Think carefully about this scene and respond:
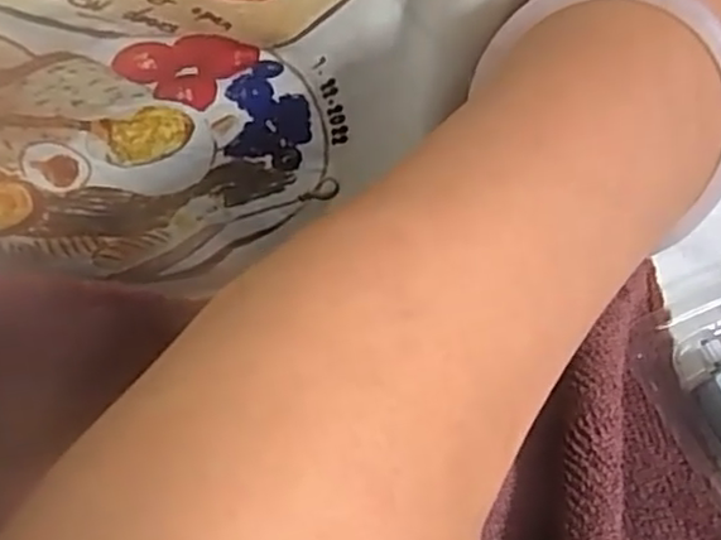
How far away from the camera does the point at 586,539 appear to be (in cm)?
13.6

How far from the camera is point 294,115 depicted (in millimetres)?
259

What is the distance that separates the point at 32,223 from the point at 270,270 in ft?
0.60

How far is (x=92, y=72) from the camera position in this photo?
0.21 metres

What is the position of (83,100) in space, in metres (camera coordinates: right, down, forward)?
(-0.075, -0.044, 0.225)

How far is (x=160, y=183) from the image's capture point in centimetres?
26.8

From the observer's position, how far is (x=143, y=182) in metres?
0.27

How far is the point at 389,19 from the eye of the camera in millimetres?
232

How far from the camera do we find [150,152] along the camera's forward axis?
0.26 m

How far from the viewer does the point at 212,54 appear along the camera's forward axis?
0.735 feet

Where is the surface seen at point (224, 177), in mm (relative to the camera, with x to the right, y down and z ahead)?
(-46, -29, 275)

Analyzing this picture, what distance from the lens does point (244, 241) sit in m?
0.30

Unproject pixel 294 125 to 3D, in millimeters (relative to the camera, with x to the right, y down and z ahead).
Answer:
(-21, -45, 263)
